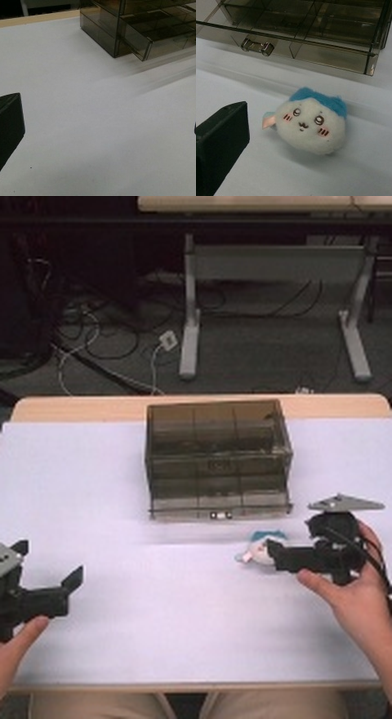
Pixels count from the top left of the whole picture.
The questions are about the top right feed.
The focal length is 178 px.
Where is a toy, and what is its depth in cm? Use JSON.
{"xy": [311, 122], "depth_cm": 14.2}
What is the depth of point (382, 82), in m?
0.19
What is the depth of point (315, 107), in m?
0.15
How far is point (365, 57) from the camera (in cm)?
13.9
